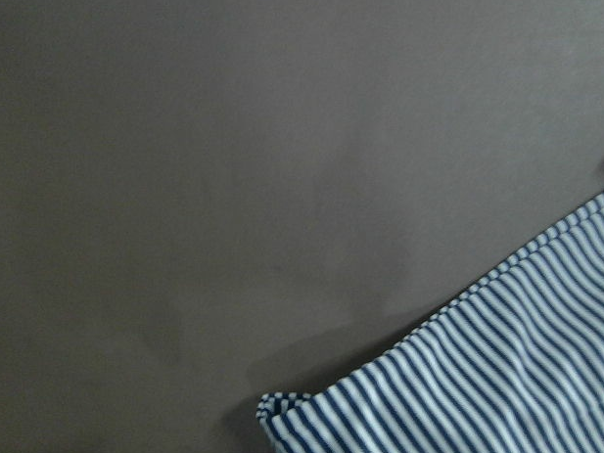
Q: If I'm looking through this camera, how far away is the surface at (394, 128)?
A: I'd say 20.1 centimeters.
Q: If I'm looking through this camera, how far away is the surface at (243, 147)?
A: I'd say 19.5 centimeters.
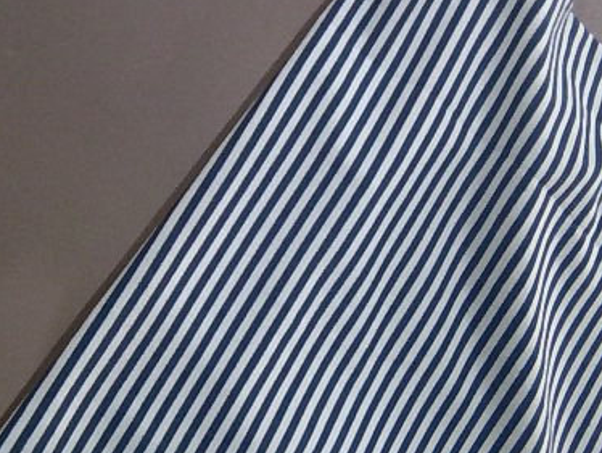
Q: If I'm looking through this camera, how far away is the surface at (160, 373)?
A: I'd say 26.0 centimeters.
Q: If I'm looking through this camera, how far away is the surface at (90, 115)?
A: I'd say 26.0 centimeters.
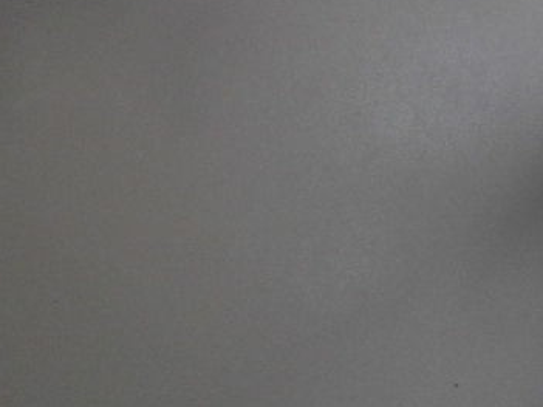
Q: If I'm looking through this camera, how far away is the surface at (231, 393)?
A: I'd say 29.7 centimeters.
Q: If I'm looking through this camera, how far away is the surface at (515, 85)?
A: I'd say 37.5 centimeters.
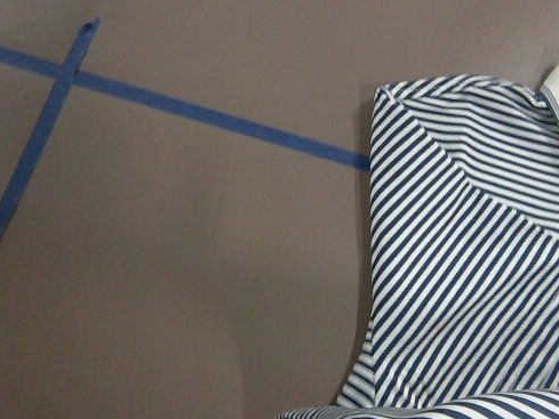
Q: If I'm looking through this camera, how far away is the surface at (196, 182)?
A: I'd say 31.8 centimeters.
Q: If I'm looking through this camera, how far away is the surface at (4, 139)?
A: I'd say 31.6 centimeters.
